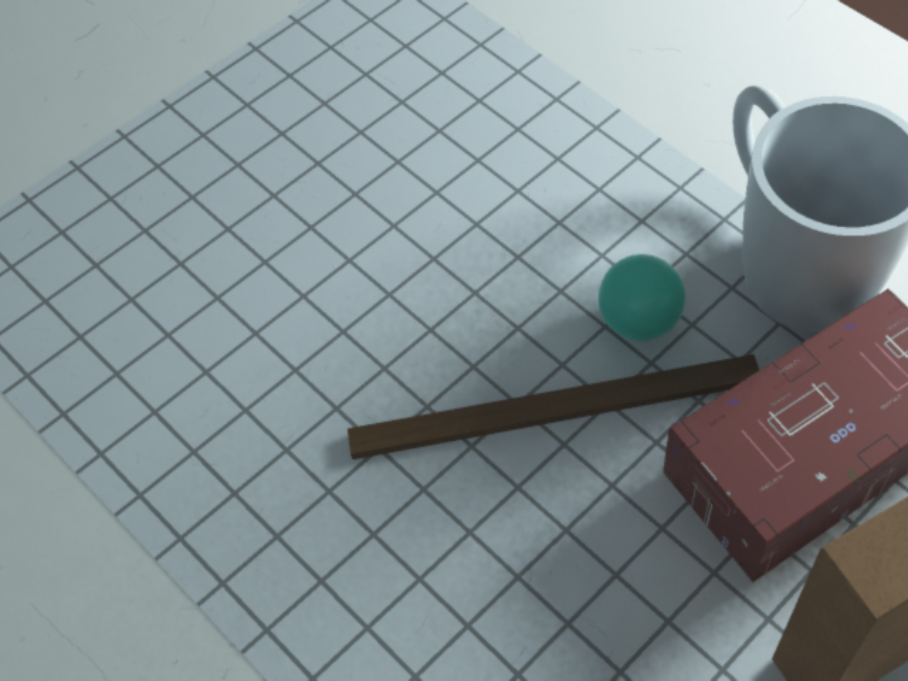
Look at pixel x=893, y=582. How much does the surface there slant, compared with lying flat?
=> 0°
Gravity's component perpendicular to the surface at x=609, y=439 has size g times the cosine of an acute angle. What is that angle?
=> 0°
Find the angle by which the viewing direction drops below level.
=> 58°
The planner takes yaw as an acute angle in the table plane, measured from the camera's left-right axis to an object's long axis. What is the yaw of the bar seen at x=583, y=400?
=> 9°
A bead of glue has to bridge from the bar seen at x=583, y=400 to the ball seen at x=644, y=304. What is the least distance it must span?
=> 1.6 centimetres
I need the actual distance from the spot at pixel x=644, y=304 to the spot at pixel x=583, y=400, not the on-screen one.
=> 5.5 centimetres
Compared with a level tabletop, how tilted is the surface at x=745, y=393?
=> 0°
